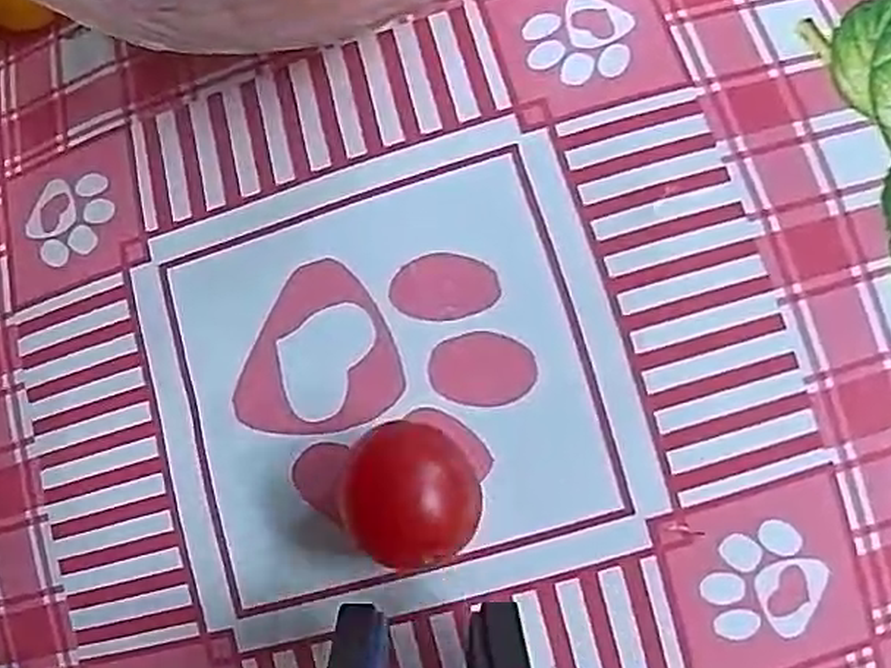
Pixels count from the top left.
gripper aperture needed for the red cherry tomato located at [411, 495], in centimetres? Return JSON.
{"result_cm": 2.1}

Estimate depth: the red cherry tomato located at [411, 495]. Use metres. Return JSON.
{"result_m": 0.126}

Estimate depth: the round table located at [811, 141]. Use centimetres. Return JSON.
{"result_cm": 13.6}

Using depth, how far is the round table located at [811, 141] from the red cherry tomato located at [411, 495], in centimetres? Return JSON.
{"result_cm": 8.8}

